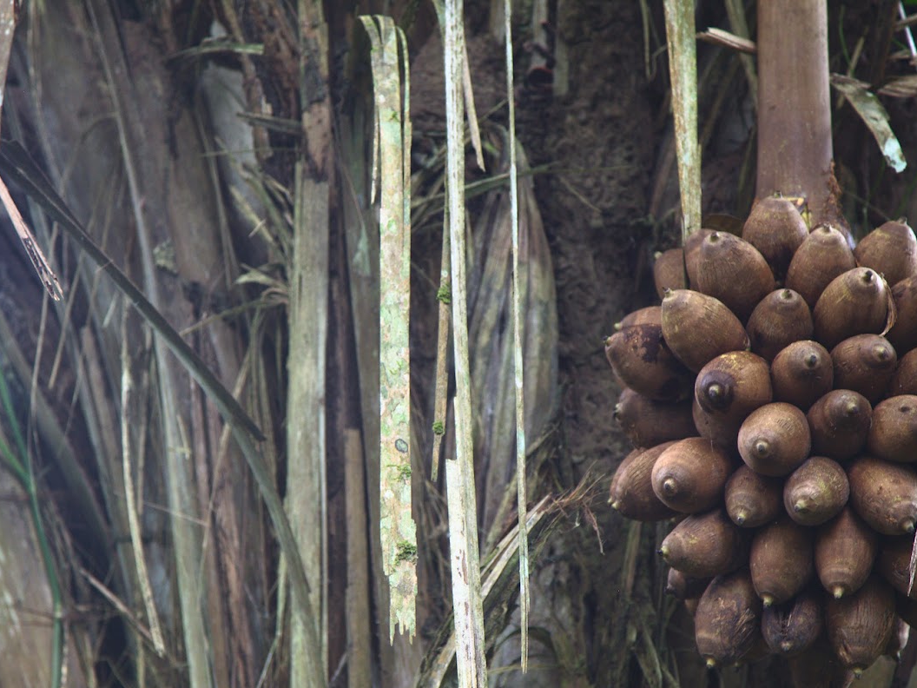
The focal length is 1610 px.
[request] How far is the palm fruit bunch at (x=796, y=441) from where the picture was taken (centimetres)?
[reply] 136.1 cm, roughly.
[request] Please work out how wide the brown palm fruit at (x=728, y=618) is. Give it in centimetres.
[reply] The brown palm fruit at (x=728, y=618): about 6.2 cm.
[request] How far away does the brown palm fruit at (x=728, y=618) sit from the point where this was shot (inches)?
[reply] Looks like 55.6 in.
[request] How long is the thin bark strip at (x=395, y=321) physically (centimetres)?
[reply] Around 52.7 cm long.
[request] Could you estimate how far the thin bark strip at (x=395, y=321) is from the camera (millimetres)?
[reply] It's 1379 mm away.
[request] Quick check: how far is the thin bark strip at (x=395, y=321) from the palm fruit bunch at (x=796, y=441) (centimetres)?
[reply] About 35.5 cm apart.
